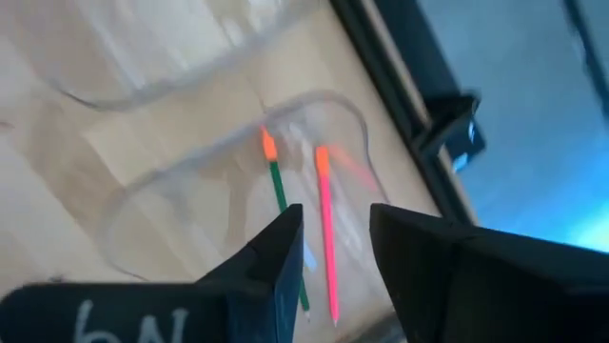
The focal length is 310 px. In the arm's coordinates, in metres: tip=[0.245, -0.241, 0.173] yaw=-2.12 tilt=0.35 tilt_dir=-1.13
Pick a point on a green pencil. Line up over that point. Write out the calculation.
Green pencil: at (267, 139)
Spot straight below the gripper: (276, 175)
Gap right in the picture ≈ -0.008 m
Gap up in the picture ≈ 0.034 m
Picture right, in the arm's axes = (cos(yaw), sin(yaw)) = (cos(-2.12), sin(-2.12)) = (-0.522, -0.853)
Picture up, in the arm's axes = (-sin(yaw), cos(yaw)) = (0.853, -0.522)
Move = gap right * picture right + gap up * picture up = -0.008 * (-0.522, -0.853) + 0.034 * (0.853, -0.522) = (0.033, -0.011) m
New position = tip + move = (0.245, -0.241) + (0.033, -0.011) = (0.278, -0.252) m
Length of the move = sqrt(0.033^2 + (-0.011)^2) = 0.035 m
Lined up before moving (within 0.02 m)? 0.035 >= 0.02, so no
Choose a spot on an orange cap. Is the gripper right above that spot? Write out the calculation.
Orange cap: at (322, 160)
Spot straight below the gripper: (276, 175)
Gap right in the picture ≈ 0.044 m
Gap up in the picture ≈ 0.014 m
Picture right, in the arm's axes = (cos(yaw), sin(yaw)) = (cos(-2.12), sin(-2.12)) = (-0.522, -0.853)
Picture up, in the arm's axes = (-sin(yaw), cos(yaw)) = (0.853, -0.522)
Move = gap right * picture right + gap up * picture up = 0.044 * (-0.522, -0.853) + 0.014 * (0.853, -0.522) = (-0.011, -0.045) m
New position = tip + move = (0.245, -0.241) + (-0.011, -0.045) = (0.234, -0.286) m
Length of the move = sqrt((-0.011)^2 + (-0.045)^2) = 0.046 m
Lined up (within 0.02 m)? 0.046 >= 0.02, so no
